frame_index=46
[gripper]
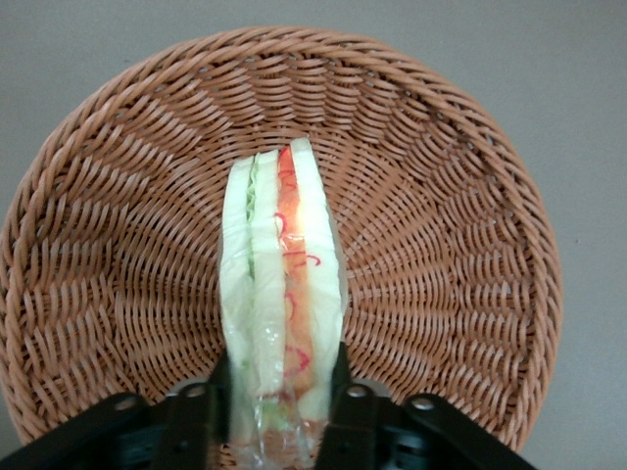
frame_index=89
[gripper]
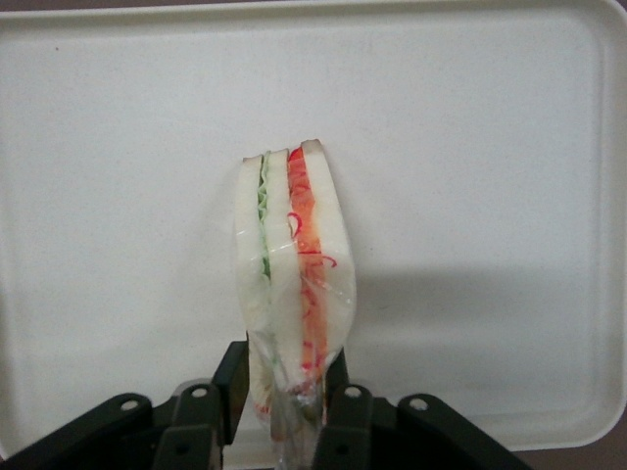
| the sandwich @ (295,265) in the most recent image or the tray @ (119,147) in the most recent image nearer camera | the sandwich |
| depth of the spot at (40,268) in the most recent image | 224 mm |
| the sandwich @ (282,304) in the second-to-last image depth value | 147 mm |
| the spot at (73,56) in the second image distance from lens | 213 mm |
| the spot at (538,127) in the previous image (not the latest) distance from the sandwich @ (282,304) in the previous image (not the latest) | 225 mm |
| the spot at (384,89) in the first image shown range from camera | 201 mm |
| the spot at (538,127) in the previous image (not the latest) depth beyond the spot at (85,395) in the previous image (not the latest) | 48 mm |
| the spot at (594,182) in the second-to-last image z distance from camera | 265 mm |
